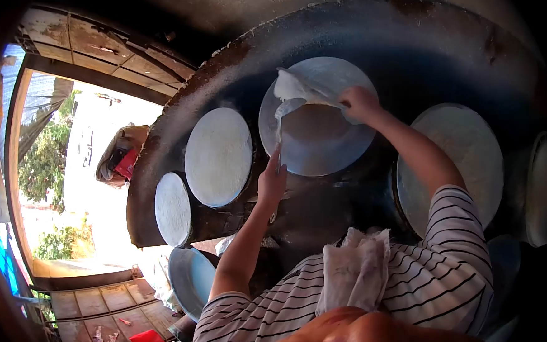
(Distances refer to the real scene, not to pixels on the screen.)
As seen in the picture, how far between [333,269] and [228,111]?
614 mm

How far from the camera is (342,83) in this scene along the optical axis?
18.40 inches

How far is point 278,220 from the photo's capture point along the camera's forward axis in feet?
4.709

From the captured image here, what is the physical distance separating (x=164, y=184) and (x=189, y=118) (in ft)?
1.212

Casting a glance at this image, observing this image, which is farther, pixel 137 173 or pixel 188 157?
pixel 137 173

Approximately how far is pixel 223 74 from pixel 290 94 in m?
0.325

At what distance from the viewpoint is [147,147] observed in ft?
2.723

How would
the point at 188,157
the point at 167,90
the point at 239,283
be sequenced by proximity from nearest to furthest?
the point at 239,283
the point at 188,157
the point at 167,90

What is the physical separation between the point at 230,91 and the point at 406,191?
0.770m

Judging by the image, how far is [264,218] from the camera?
1.387 feet

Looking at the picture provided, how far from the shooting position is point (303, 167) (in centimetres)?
53.3

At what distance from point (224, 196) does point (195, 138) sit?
29.9 centimetres

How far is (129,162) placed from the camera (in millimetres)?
1521

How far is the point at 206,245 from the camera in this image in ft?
6.297

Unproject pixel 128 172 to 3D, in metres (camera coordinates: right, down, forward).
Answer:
(-1.455, 0.026, 1.525)

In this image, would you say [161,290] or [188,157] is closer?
[188,157]

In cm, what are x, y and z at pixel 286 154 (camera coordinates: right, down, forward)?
(3.6, -4.6, 55.0)

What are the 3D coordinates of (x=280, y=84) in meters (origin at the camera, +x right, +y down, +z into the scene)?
(0.021, -0.278, 0.575)

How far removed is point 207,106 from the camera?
0.849 m

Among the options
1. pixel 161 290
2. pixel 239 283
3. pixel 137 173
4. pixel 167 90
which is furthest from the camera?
pixel 161 290

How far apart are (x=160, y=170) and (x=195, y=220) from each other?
0.520 m

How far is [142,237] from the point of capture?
3.478 ft

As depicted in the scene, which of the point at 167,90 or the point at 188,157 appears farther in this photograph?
the point at 167,90
